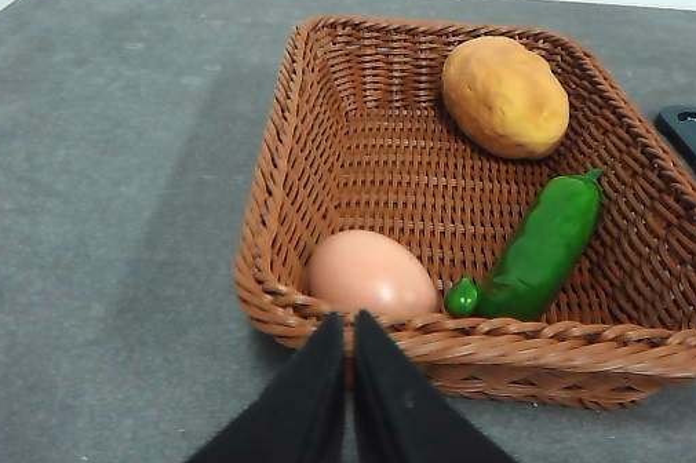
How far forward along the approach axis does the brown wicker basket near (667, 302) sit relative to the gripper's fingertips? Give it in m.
0.122
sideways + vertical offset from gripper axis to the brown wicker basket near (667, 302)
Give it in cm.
13.1 right and 6.8 down
